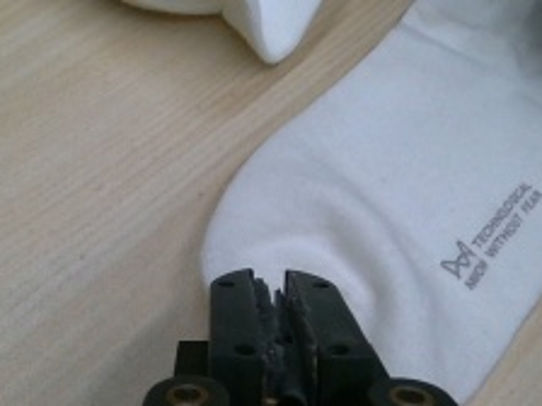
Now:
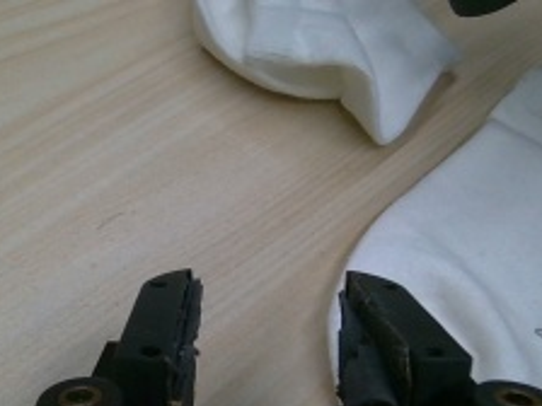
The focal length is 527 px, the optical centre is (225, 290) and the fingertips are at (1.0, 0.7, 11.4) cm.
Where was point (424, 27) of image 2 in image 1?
out of view
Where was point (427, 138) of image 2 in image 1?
[328, 53]
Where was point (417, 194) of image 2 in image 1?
[309, 116]
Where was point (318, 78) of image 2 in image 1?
out of view
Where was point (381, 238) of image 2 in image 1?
[263, 164]
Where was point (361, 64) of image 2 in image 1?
out of view
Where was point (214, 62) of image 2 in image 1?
out of view
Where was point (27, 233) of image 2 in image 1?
out of view
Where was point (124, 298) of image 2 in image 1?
out of view
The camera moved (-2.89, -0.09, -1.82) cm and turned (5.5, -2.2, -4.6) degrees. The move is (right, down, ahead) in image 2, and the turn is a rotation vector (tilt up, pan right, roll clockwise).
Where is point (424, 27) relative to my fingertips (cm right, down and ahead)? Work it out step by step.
In image 1: out of view, so can't triangulate
Estimated depth ≈ 20.2 cm
Right of the camera = (x - centre x) · depth / focal length = (424 - 225) · 20.2 / 527 = 7.6 cm
Down from the camera = (y - centre y) · depth / focal length = (27 - 290) · 20.2 / 527 = -10.1 cm
Offset = (right, down, depth) - fingertips = (7.6, -10.1, 20.2) - (1.0, 0.7, 11.4) = (6.6, -10.8, 8.8) cm
Between the fingers? no
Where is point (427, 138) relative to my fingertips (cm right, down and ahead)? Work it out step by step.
In image 1: (328, 53)
Lens distortion: small
Without the rotation = (328, 53) rotated by (-5.5, 2.2, 4.6) degrees = (361, 119)
Parallax in x = 361 - 427 = -66 px
Pixels from centre = 361 - 225 = 136 px
Depth = (focal length · move right - pixels from centre · move ahead) / parallax = (527 · (-2.89) - 136 · (-1.82)) / (-66) = (-1523.03 - (-247.52)) / (-66) = -1275.51 / (-66) = 19.3 cm
Right of the camera = (x - centre x) · depth / focal length = (427 - 225) · 19.3 / 527 = 7.4 cm
Down from the camera = (y - centre y) · depth / focal length = (138 - 290) · 19.3 / 527 = -5.6 cm
Offset = (right, down, depth) - fingertips = (7.4, -5.6, 19.3) - (1.0, 0.7, 11.4) = (6.4, -6.3, 7.9) cm
Between the fingers? no
